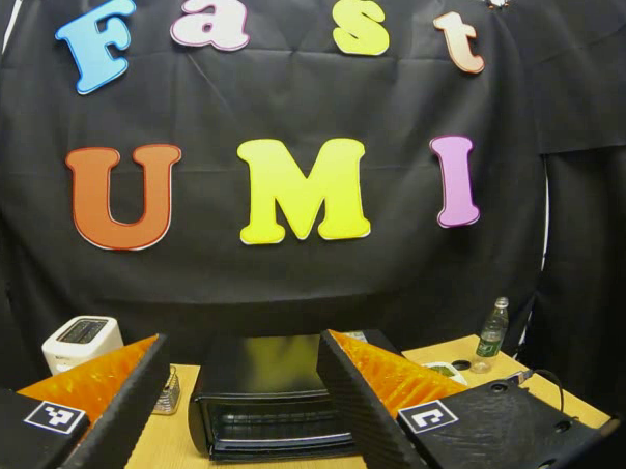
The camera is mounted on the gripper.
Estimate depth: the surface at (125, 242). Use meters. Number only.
0.688

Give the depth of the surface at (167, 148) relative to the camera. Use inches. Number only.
27.2

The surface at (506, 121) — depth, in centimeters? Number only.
88.0

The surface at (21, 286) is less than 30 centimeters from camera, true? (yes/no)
No

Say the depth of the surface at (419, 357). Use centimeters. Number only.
73.5

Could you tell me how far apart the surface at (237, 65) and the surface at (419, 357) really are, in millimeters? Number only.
931

